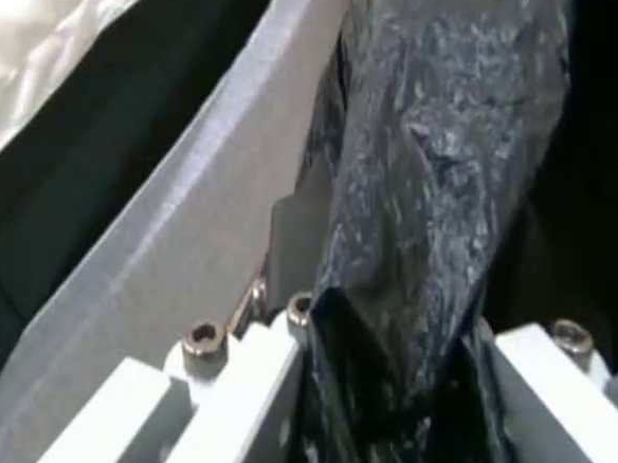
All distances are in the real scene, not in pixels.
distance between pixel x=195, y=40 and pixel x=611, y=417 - 537 millimetres
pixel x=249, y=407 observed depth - 79 millimetres
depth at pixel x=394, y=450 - 94 millimetres
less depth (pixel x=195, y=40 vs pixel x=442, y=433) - pixel x=442, y=433
